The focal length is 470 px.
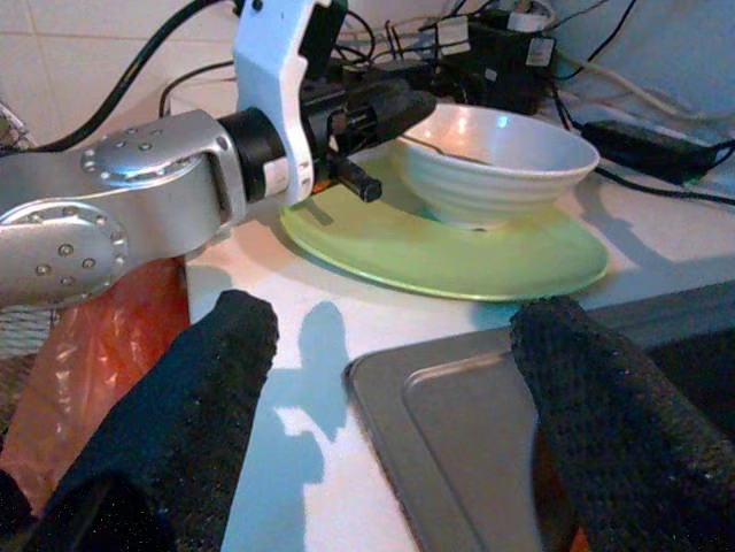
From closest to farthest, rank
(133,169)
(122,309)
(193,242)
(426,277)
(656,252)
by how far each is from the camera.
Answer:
(133,169) < (193,242) < (426,277) < (656,252) < (122,309)

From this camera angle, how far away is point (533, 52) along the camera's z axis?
0.622 metres

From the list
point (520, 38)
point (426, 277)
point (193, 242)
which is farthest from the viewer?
point (520, 38)

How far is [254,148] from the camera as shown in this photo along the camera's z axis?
0.230 m

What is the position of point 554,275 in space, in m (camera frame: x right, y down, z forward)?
(0.123, 0.003, 0.293)

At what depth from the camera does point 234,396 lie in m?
0.079

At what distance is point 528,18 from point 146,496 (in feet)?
2.369

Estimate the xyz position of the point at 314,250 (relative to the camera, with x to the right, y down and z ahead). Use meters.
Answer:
(-0.030, -0.013, 0.285)

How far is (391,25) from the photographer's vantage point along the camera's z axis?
742 mm

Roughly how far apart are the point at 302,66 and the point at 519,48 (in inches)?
20.10

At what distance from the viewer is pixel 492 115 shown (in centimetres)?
38.4

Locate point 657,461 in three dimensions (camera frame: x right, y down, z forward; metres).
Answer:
(0.040, 0.026, 0.061)

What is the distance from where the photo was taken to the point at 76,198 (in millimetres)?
184

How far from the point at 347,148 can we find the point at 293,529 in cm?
19.1

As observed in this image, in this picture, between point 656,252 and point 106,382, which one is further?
point 106,382

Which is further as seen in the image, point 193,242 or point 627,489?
point 193,242

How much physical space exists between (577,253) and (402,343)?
0.155m

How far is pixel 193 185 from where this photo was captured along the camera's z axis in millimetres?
211

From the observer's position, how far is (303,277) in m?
0.289

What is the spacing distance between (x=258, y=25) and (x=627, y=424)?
22.7 cm

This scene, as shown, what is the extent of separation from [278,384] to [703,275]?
1.015 feet

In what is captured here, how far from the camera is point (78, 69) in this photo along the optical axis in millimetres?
653

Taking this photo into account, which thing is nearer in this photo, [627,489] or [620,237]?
[627,489]
